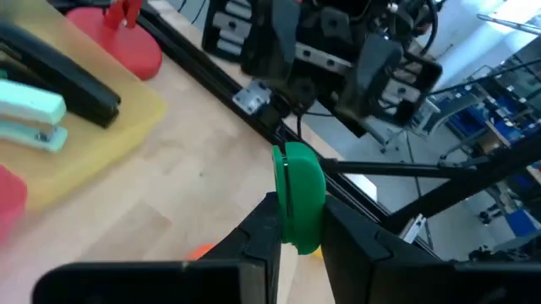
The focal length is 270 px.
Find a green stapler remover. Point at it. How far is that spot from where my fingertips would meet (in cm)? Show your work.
Where the fingertips would meet: pixel (298, 202), depth ≈ 11.0 cm
Green stapler remover: pixel (297, 198), depth ≈ 9.2 cm
Ahead = object depth - fingertip depth = 9.2 - 11.0 = -1.8 cm
Right of the fingertips ≈ -0.2 cm
Down from the fingertips ≈ -0.4 cm
Straight-line distance = √(ahead² + right² + down²) = √((-1.8)² + (-0.2)² + (-0.4)²) = 1.9 cm
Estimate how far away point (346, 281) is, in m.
0.075
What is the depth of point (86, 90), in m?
0.328
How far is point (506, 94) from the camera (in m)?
4.526
